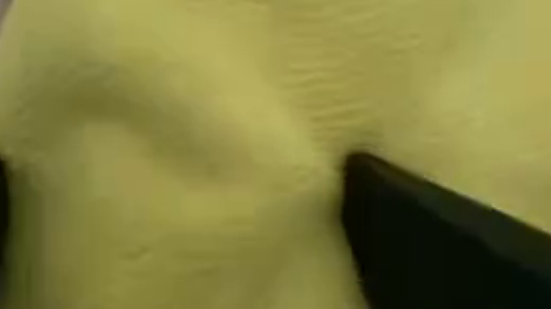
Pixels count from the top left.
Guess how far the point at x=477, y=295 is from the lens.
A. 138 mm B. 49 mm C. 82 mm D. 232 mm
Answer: C
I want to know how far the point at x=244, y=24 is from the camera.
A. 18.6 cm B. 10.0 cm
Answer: B
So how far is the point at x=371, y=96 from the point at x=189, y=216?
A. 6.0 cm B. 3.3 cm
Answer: B
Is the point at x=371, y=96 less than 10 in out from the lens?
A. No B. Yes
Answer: B
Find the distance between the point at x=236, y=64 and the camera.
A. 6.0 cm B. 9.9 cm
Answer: B
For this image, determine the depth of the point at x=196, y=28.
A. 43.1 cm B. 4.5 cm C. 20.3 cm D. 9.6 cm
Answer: D
